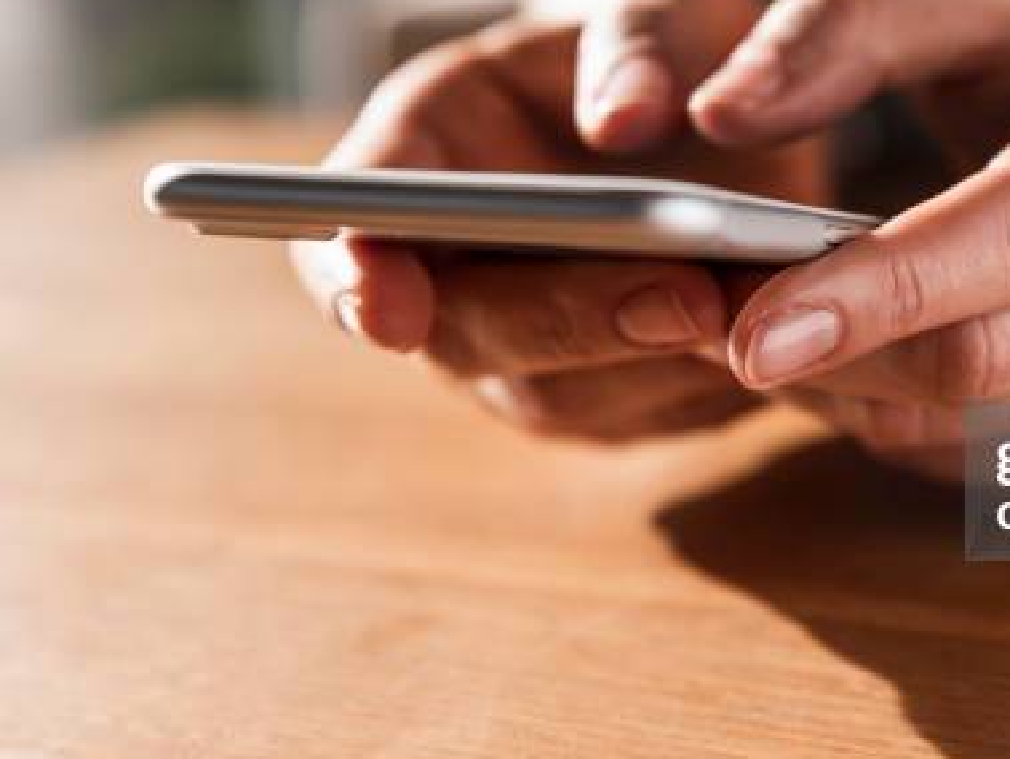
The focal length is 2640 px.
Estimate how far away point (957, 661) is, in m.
0.514
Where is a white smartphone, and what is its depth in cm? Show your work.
Location: (498, 212)
Opposite edges: (145, 191), (877, 223)
Apparent size = √((877 - 145)² + (223 - 191)²) = 733 px
True size ≈ 12.5 cm
Distance = focal length × true size / apparent size = 2640 × 12.5 / 733 = 45.0 cm
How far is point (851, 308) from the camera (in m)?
0.492
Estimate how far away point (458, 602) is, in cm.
54.7
